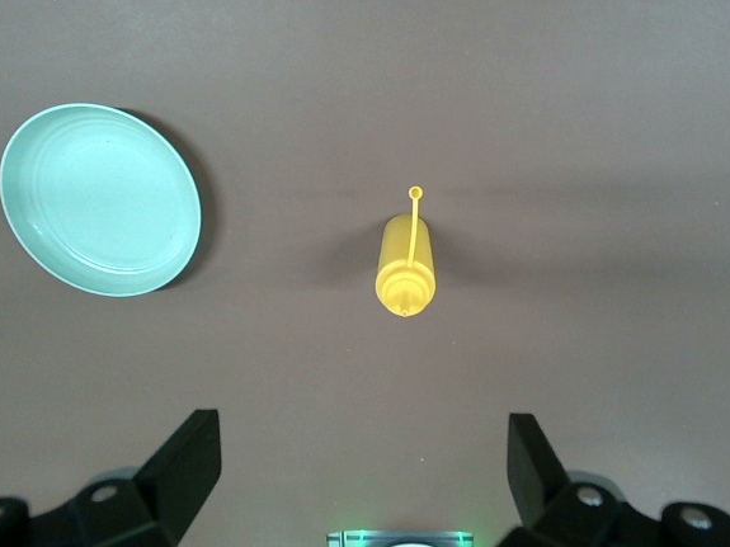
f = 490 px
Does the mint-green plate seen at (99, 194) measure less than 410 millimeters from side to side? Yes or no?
yes

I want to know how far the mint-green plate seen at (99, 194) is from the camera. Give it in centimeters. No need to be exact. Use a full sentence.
Relative to the camera, the mint-green plate seen at (99, 194) sits at a depth of 50 centimeters.

